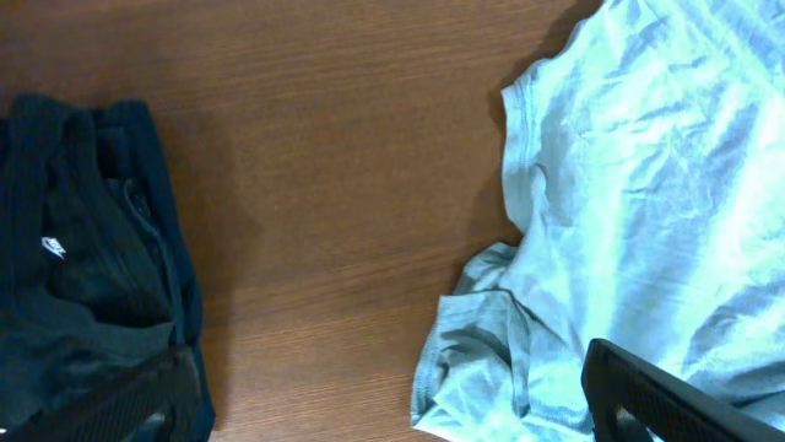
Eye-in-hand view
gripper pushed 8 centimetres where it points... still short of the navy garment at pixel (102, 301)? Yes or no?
yes
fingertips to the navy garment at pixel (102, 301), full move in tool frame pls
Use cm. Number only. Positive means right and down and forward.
(-17, 7, 12)
